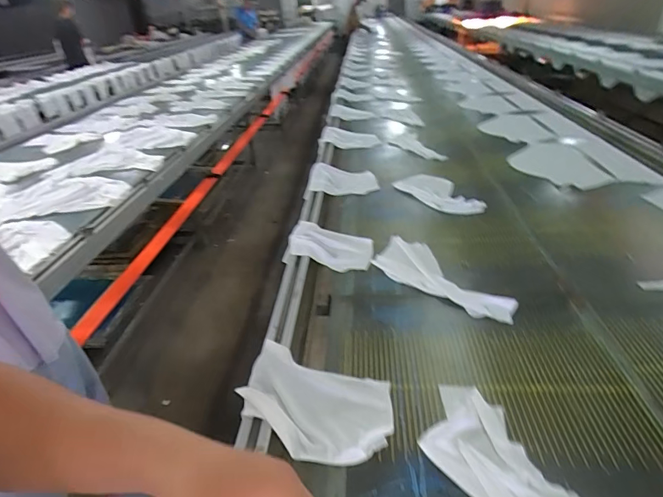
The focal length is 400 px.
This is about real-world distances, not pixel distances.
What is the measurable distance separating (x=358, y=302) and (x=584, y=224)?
0.823 m

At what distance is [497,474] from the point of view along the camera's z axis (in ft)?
1.844

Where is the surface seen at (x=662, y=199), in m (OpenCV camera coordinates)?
(1.153, -0.172, 1.376)

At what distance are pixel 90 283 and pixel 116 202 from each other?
0.868 meters

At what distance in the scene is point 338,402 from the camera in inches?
26.83

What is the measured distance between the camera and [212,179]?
2376mm

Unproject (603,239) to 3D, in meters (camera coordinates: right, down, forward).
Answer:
(0.829, -0.027, 1.206)

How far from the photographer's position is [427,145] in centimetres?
221.3

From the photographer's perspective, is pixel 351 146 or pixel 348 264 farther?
pixel 351 146

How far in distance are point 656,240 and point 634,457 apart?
0.863 meters

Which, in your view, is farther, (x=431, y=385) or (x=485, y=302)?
(x=485, y=302)

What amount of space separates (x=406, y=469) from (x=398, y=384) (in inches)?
6.04

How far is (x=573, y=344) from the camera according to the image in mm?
764

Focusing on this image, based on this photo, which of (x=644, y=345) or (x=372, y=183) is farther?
(x=372, y=183)

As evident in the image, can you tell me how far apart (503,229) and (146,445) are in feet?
3.624

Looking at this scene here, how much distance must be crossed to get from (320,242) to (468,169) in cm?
77.0

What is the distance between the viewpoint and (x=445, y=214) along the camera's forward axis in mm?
1342

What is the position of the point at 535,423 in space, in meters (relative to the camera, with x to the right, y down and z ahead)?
(0.335, 0.287, 0.651)

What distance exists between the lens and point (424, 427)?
64.6 cm

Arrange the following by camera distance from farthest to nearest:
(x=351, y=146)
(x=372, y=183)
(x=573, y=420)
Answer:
(x=351, y=146) > (x=372, y=183) > (x=573, y=420)

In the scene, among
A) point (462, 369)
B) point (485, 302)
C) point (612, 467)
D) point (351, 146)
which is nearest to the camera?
point (612, 467)

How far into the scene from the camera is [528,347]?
76.9 cm

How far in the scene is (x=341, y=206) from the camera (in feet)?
4.676
